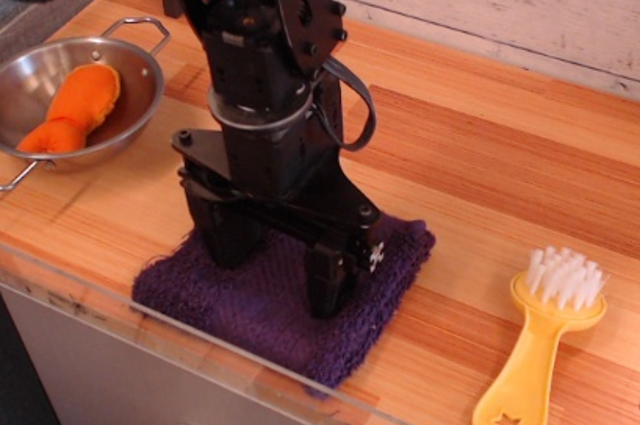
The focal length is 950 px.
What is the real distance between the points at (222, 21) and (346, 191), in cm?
8.9
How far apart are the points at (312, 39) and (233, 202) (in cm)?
10.1
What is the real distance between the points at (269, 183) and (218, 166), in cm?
3.3
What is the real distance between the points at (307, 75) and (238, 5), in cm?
3.6
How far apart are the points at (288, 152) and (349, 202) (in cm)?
3.3
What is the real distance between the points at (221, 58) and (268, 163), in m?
0.048
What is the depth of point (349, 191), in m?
0.387
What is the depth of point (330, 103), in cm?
38.9
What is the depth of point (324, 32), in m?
0.352
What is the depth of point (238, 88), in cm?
35.2
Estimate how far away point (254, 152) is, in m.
0.371
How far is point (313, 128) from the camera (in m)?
0.384
